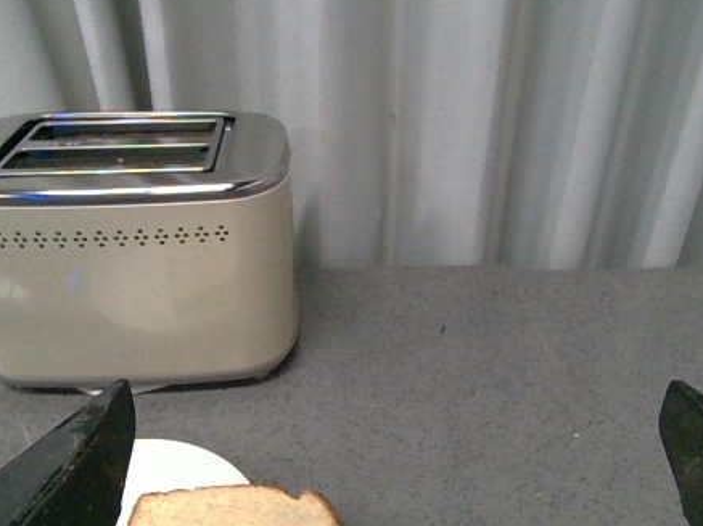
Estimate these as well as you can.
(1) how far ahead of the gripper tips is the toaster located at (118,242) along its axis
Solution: Roughly 300 millimetres.
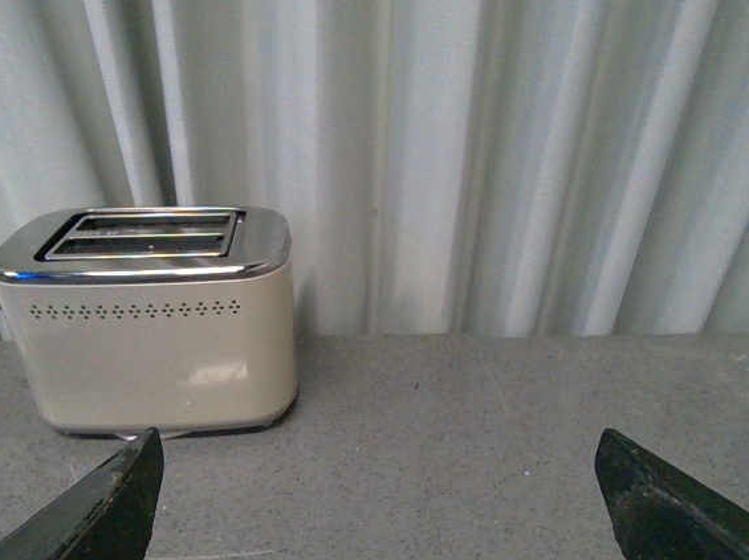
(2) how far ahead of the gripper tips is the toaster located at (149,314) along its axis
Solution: Roughly 299 millimetres.
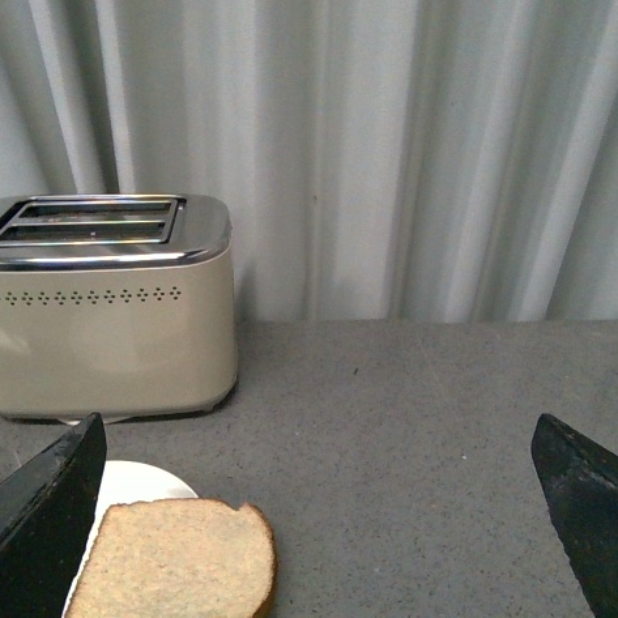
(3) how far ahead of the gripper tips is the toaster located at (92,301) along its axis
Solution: Roughly 300 millimetres.
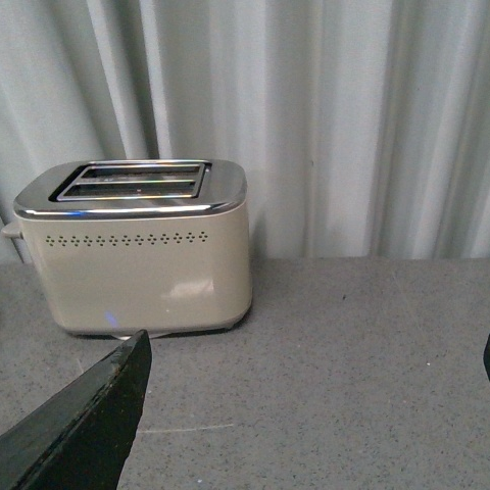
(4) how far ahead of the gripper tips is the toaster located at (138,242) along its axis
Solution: Roughly 299 millimetres.
